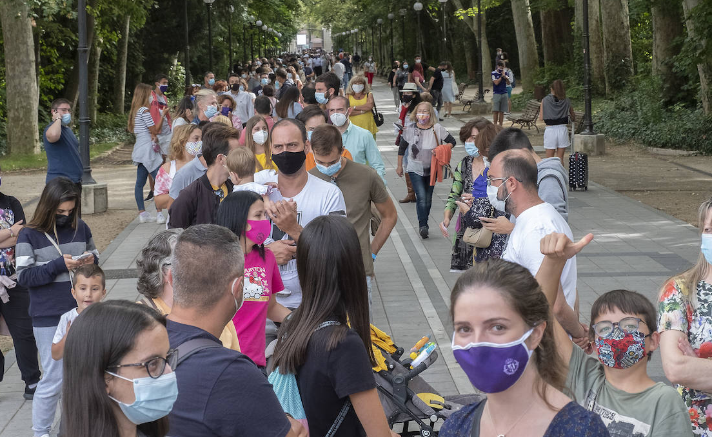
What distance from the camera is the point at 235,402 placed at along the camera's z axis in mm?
2966

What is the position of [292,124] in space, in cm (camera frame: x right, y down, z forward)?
(-42, -62, 640)

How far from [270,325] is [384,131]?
25340mm

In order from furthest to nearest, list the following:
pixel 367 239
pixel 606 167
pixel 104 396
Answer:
1. pixel 606 167
2. pixel 367 239
3. pixel 104 396

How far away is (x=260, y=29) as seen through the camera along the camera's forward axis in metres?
76.3

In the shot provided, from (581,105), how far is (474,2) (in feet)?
34.3

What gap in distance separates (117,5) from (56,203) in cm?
2455

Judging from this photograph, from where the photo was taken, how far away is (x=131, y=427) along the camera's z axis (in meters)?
2.60

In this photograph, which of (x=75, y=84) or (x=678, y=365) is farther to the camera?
(x=75, y=84)

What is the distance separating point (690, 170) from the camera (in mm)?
20145

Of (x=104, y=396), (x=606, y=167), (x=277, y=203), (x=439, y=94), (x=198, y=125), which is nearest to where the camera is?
(x=104, y=396)

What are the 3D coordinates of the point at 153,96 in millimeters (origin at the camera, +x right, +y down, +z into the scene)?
(-3254, -1968, 15644)

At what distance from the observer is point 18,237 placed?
262 inches

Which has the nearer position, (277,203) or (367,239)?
(277,203)

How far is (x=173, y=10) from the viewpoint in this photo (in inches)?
1657

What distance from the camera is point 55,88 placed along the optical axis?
32.5 metres

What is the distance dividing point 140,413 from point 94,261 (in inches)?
168

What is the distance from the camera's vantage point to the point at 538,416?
2.50m

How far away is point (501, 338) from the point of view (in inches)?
101

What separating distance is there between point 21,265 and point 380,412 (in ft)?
12.3

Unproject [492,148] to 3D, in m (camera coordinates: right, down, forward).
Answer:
(0.94, -0.48, 6.68)

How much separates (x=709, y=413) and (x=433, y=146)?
9.25 metres

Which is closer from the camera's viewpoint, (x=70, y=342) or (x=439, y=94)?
(x=70, y=342)
